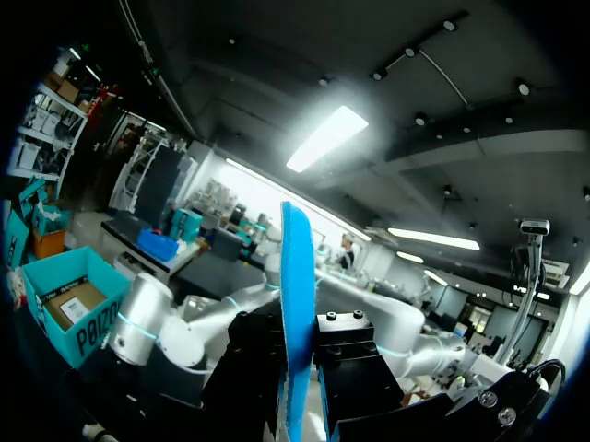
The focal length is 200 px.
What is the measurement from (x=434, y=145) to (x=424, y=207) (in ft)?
6.620

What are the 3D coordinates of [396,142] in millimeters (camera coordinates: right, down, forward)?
(1395, -1225, 2396)

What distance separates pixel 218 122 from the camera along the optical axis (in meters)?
4.424

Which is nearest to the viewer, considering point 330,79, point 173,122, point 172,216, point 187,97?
point 172,216

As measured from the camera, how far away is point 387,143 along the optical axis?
2.526 meters

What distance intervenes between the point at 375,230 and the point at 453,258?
2.796 metres

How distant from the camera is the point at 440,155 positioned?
1748mm

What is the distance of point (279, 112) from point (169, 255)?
9.933ft

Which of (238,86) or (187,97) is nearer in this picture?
(238,86)

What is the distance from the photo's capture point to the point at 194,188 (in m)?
5.099

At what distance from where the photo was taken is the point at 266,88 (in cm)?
257.1

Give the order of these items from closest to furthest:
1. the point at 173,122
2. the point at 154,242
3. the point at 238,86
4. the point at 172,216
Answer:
the point at 154,242 < the point at 172,216 < the point at 238,86 < the point at 173,122

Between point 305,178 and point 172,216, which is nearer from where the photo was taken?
point 172,216

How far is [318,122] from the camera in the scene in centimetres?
291.2

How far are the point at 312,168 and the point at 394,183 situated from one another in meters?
2.053

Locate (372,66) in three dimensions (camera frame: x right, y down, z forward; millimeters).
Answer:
(771, -1710, 1449)

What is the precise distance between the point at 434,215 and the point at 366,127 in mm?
2385

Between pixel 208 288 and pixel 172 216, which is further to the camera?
pixel 172 216

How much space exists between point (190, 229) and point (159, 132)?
4208mm

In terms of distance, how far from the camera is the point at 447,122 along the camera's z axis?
1.492m

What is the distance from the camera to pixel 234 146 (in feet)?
16.526

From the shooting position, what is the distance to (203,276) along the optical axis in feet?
4.441

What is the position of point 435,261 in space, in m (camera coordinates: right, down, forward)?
(4.357, 1.116, 5.144)
